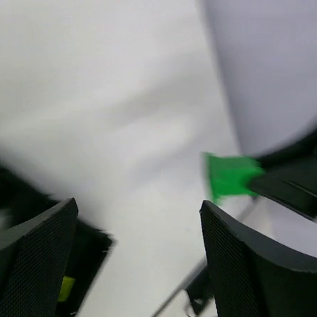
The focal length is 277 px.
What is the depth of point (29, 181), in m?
0.373
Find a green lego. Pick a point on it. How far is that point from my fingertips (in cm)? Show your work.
Where the fingertips would meet: pixel (137, 203), depth ≈ 14.9 cm
Green lego: pixel (230, 175), depth ≈ 27.1 cm
Ahead = object depth − fingertip depth = 27.1 − 14.9 = 12.2 cm
Right of the fingertips ≈ 8.7 cm
Down from the fingertips ≈ -1.4 cm
Total distance = √(ahead² + right² + down²) = √(12.2² + 8.7² + (-1.4)²) = 15.0 cm
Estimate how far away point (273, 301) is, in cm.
6.4
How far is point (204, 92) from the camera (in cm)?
62.4
